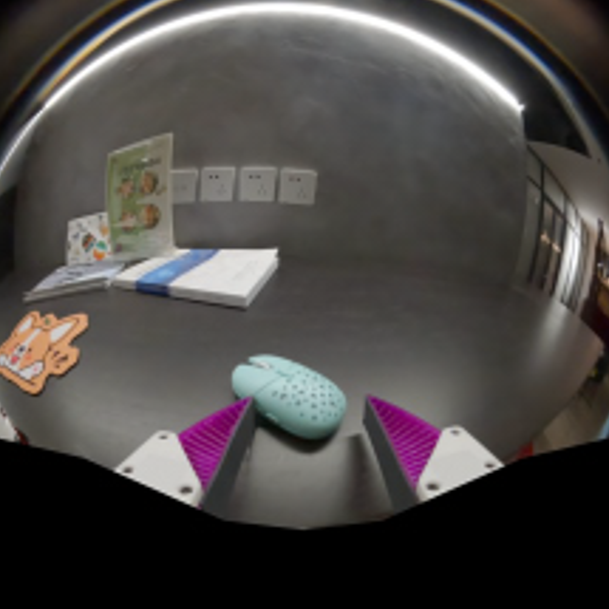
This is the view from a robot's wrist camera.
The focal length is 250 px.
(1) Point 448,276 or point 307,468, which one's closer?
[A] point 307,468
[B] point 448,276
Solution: [A]
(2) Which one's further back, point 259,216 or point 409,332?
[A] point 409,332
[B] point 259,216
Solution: [B]
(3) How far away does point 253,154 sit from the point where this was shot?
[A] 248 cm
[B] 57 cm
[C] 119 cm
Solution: [B]
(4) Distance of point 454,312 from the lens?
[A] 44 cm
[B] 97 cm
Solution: [A]
